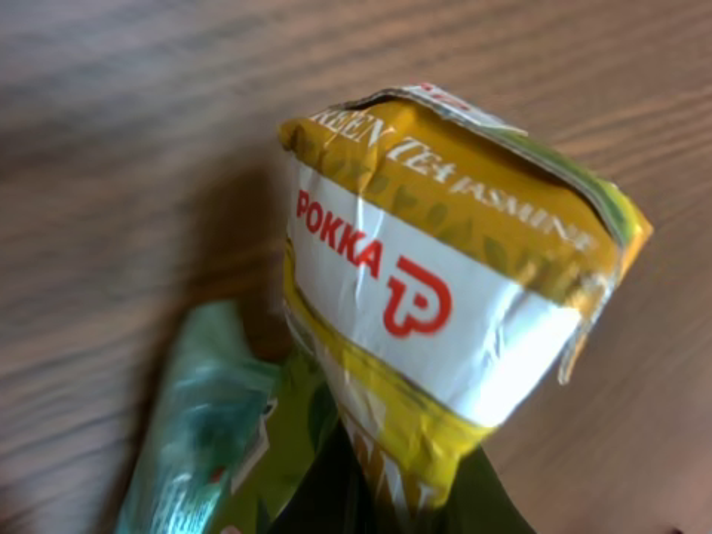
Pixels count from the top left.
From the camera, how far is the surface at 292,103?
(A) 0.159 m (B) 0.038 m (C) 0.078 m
A
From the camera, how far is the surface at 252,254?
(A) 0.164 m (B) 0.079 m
A
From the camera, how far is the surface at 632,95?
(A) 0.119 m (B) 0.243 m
B
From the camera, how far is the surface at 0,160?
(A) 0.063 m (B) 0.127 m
B
